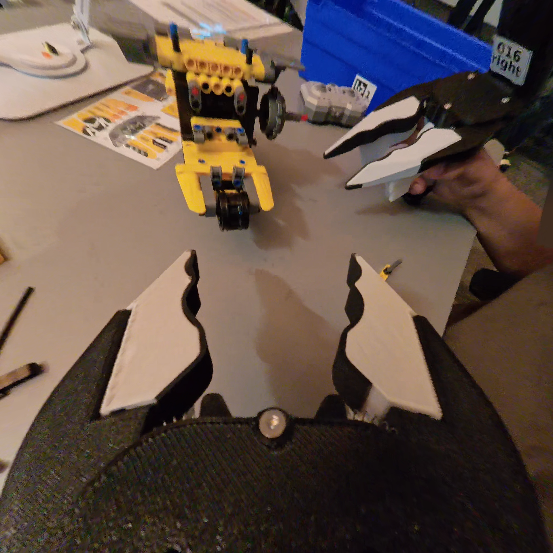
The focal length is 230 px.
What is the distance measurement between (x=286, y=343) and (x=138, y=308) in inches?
5.35

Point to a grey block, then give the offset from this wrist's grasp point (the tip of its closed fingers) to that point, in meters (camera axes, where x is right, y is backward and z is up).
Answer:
(332, 104), offset (0.085, -0.201, 0.247)

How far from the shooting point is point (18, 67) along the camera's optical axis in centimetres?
28.7

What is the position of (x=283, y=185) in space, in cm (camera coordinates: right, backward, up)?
(0.9, -29.4, 11.5)

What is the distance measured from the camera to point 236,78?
0.17m

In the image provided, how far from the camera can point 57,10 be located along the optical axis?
0.38 meters

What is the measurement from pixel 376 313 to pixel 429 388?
30 millimetres

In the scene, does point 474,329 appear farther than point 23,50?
No

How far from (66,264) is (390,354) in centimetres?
24.9

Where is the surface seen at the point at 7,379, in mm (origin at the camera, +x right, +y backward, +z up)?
(-172, -148, -65)

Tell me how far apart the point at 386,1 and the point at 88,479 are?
738 mm

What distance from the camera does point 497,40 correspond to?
0.19 meters

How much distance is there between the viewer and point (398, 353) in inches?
2.87

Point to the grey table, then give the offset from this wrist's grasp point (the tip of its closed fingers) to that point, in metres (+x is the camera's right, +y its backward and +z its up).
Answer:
(90, 209), offset (-0.181, -0.072, 0.051)

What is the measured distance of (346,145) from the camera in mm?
240

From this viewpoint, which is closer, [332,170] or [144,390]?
[144,390]

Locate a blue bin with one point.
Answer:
[389, 45]

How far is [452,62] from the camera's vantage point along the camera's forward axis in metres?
0.44

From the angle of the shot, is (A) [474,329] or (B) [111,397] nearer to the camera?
(B) [111,397]

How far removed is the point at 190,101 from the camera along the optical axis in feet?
0.53
